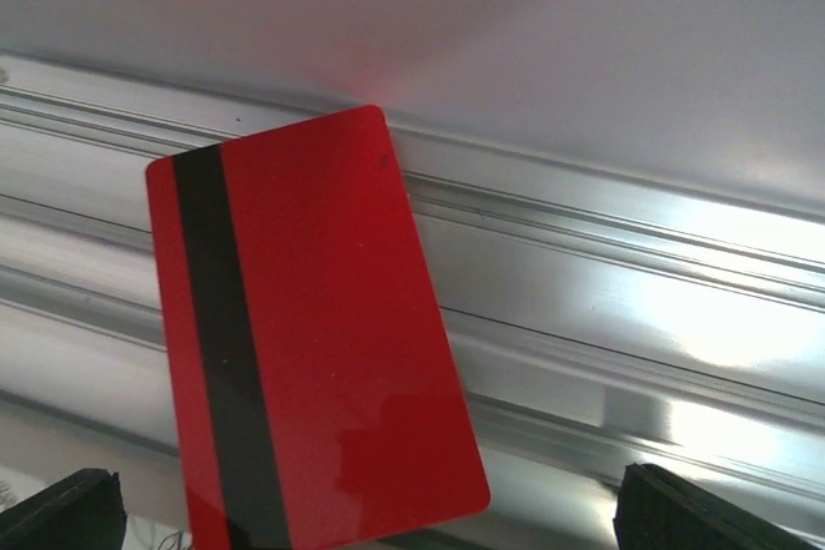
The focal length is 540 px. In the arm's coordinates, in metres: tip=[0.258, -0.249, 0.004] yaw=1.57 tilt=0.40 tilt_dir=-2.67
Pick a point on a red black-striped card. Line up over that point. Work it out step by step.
Red black-striped card: at (328, 449)
Where the gripper would land: (373, 494)
Offset right in the picture ≈ -0.008 m
Offset up in the picture ≈ 0.007 m
Picture right, in the arm's axes = (cos(yaw), sin(yaw)) = (cos(1.57), sin(1.57)) = (0.001, 1.000)
Picture up, in the arm's axes = (-sin(yaw), cos(yaw)) = (-1.000, 0.001)
Move = offset right × picture right + offset up × picture up = -0.008 × (0.001, 1.000) + 0.007 × (-1.000, 0.001) = (-0.007, -0.008) m
Target = tip + move = (0.258, -0.249) + (-0.007, -0.008) = (0.251, -0.257) m
Distance to move = √((-0.007)² + (-0.008)²) = 0.011 m
Lined up before the move (within 0.02 m)? 0.011 < 0.02, so yes
